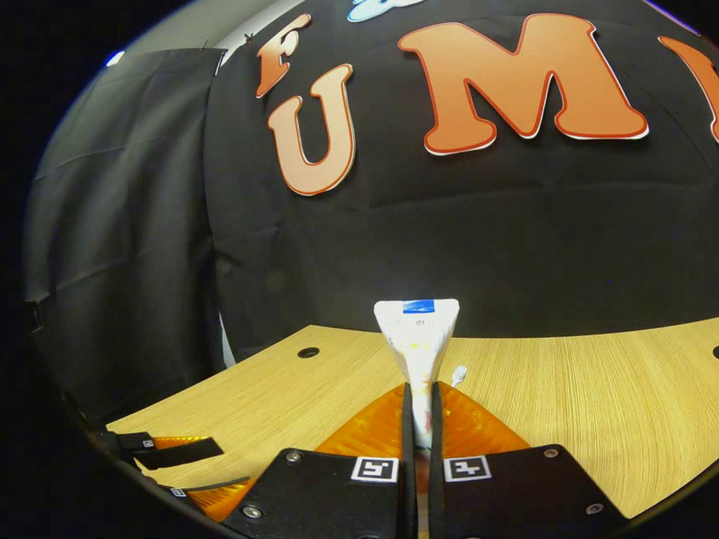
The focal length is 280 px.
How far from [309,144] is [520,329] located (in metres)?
0.58

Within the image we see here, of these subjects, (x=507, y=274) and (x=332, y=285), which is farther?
(x=332, y=285)

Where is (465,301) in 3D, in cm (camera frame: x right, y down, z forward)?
(18.1, 6.3, 43.5)

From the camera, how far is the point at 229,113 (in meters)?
0.63

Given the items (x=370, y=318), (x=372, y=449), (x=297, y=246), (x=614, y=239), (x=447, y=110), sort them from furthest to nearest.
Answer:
(x=297, y=246), (x=370, y=318), (x=447, y=110), (x=614, y=239), (x=372, y=449)

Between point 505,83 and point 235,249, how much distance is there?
76.5 centimetres

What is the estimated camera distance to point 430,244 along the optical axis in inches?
17.08

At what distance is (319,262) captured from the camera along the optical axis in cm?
61.4

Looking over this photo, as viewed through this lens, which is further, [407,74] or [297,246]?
[297,246]

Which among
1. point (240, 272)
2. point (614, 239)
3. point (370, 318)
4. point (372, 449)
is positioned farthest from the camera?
point (240, 272)

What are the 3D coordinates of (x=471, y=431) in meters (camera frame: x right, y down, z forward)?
(0.039, 0.072, 0.080)

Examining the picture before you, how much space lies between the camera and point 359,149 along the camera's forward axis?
1.469 ft

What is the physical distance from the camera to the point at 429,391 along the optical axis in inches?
4.48

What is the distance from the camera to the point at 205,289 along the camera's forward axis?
0.73 m

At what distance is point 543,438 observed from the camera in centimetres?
17.6

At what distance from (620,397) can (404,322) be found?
30.4cm

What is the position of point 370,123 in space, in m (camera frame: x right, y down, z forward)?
(0.005, -0.290, 0.414)

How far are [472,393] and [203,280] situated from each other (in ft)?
2.52

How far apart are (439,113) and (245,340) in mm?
845

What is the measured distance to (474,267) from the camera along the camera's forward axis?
402 millimetres

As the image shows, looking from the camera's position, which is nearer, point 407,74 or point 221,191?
point 407,74

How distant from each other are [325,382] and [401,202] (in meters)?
0.37

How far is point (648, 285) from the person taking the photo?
222 mm
